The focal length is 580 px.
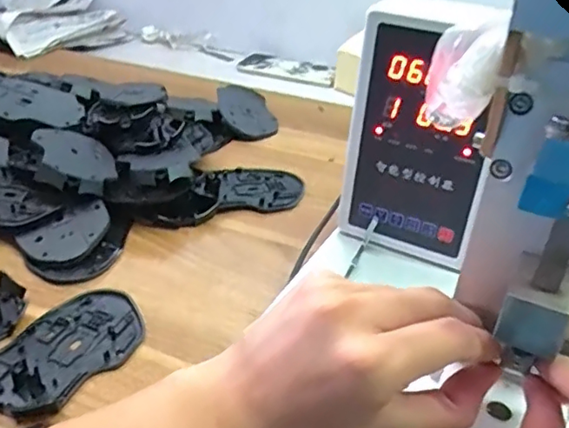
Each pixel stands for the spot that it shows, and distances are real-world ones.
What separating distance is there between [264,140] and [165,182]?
203 millimetres

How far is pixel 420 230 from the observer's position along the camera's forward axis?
0.44 metres

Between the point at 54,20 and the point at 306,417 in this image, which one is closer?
the point at 306,417

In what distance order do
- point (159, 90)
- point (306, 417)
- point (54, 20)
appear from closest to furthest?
point (306, 417) < point (159, 90) < point (54, 20)

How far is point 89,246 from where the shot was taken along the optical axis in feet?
1.50

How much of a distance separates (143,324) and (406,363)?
0.764 ft

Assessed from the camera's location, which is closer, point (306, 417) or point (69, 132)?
point (306, 417)

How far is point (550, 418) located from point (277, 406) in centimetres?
11.5

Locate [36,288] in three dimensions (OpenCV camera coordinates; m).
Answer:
(-0.184, 0.055, 0.420)

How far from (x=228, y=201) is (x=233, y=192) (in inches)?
0.58

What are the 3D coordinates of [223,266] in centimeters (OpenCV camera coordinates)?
(-5.0, 4.3, 47.2)

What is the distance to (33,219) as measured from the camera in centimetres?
47.3

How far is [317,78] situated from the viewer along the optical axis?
97.1 cm

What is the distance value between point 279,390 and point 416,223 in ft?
0.78

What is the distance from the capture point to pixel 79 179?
0.48m

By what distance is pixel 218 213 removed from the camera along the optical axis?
0.53 meters

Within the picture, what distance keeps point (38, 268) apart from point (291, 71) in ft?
2.08

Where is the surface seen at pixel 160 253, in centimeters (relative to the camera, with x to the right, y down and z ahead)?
(-10.5, 3.3, 48.2)

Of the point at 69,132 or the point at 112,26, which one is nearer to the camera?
the point at 69,132

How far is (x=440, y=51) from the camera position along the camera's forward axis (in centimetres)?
25.2

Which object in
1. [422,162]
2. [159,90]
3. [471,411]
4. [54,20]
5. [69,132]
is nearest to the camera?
[471,411]

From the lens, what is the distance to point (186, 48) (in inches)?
41.97

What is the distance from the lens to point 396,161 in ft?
1.40
